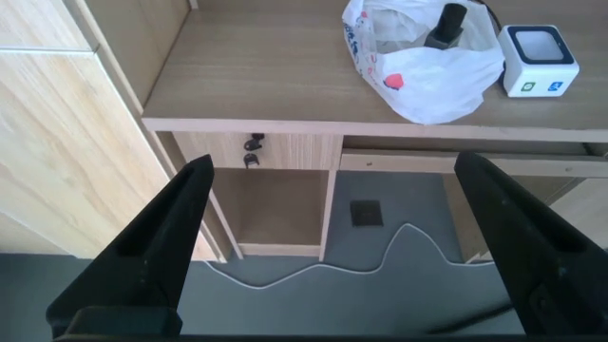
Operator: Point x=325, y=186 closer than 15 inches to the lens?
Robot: No.
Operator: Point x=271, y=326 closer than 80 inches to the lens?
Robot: Yes.
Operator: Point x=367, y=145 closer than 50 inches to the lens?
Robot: Yes.
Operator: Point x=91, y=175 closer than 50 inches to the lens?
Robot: Yes.
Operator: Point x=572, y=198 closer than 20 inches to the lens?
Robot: No.
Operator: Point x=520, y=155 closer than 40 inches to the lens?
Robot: Yes.
